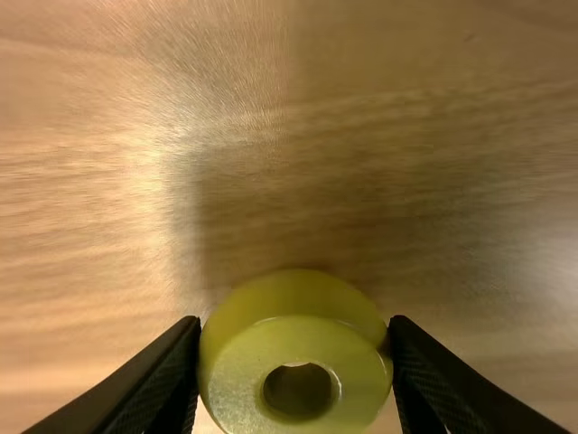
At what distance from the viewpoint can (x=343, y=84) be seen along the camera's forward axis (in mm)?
84

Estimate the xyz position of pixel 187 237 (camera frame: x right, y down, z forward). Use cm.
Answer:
(-2.9, 0.6, 9.7)

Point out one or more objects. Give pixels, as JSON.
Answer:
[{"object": "yellow ring", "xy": [245, 380]}]

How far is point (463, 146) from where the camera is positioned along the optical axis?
0.091 m

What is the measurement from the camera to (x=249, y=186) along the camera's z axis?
0.092m

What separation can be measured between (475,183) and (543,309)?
0.174 ft

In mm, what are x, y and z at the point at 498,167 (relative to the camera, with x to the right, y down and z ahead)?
(55, -13, 93)

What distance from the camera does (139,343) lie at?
11.0 centimetres

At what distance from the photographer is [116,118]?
8.4 centimetres

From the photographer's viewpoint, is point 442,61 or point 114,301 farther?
point 114,301

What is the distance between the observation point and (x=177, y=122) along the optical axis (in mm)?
85

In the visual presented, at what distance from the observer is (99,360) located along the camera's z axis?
112 millimetres

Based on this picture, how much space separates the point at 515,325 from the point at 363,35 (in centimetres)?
10.2

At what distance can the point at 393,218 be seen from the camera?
98mm

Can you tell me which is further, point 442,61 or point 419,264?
point 419,264

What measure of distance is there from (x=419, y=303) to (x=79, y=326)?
0.343 ft

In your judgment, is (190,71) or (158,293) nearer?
(190,71)

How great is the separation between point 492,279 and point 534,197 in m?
0.027
